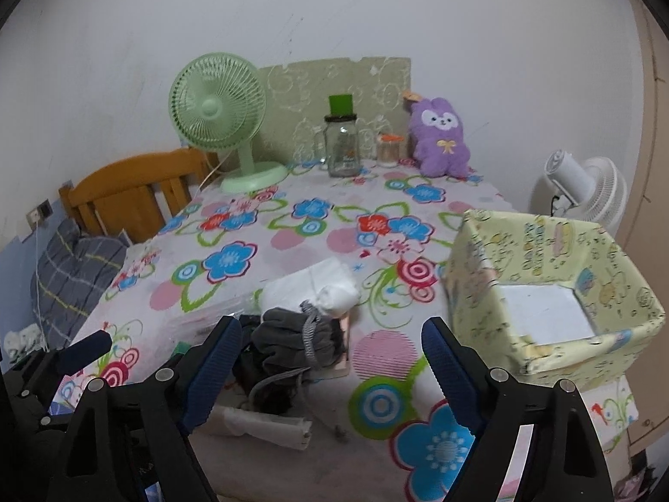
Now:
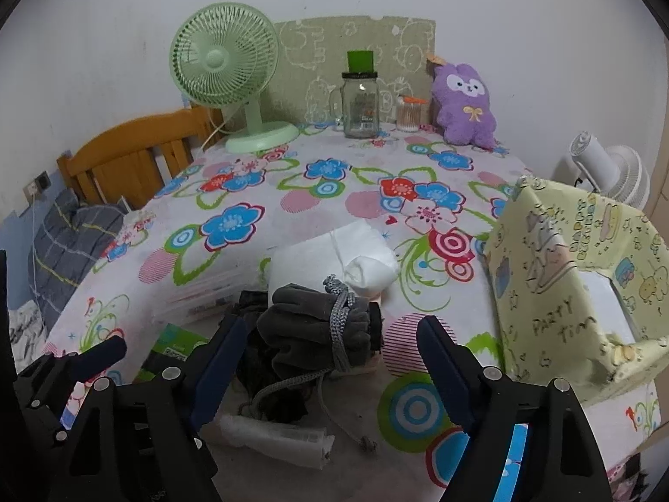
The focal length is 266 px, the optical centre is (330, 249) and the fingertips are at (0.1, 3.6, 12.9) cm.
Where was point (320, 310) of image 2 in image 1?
[296, 324]
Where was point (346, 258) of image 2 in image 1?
[318, 287]
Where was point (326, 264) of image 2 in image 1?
[303, 293]
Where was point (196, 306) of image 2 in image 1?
[202, 328]
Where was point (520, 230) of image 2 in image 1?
[463, 257]
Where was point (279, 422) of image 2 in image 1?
[269, 413]
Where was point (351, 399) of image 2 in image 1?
[327, 397]
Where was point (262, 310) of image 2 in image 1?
[255, 327]
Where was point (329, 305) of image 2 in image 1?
[302, 321]
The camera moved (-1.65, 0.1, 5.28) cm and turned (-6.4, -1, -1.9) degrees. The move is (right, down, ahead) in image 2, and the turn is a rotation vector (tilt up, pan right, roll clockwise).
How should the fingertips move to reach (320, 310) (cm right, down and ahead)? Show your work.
In image 1: (296, 324)
Lens distortion: too large to triangulate
Depth by eye ~ 12.5 cm
Right of the camera = (x - centre x) * depth / focal length = (320 - 330) * 12.5 / 266 = -0.5 cm
Down from the camera = (y - centre y) * depth / focal length = (310 - 249) * 12.5 / 266 = 2.9 cm
From the fingertips = (right, down, depth) - fingertips = (-0.5, 2.9, 12.5) - (0.1, 3.6, 12.9) = (-0.6, -0.7, -0.4) cm
Is that point where the fingertips would close? yes
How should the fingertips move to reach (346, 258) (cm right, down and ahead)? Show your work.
In image 1: (318, 287)
Lens distortion: small
Without the rotation = (318, 287) rotated by (6.4, 1, 1.9) degrees = (322, 257)
Shift in x = 322 - 346 = -24 px
Pixels from centre = 322 - 330 = -8 px
Depth = (focal length * move right - pixels from centre * move ahead) / shift = (266 * (-1.65) - (-8) * 5.28) / (-24) = (-438.9 - (-42.24)) / (-24) = -396.66 / (-24) = 16.5 cm
Right of the camera = (x - centre x) * depth / focal length = (346 - 330) * 16.5 / 266 = 1.0 cm
Down from the camera = (y - centre y) * depth / focal length = (258 - 249) * 16.5 / 266 = 0.6 cm
From the fingertips = (right, down, depth) - fingertips = (1.0, 0.6, 16.5) - (0.1, 3.6, 12.9) = (0.9, -3.0, 3.6) cm
Is that point where the fingertips would close? no
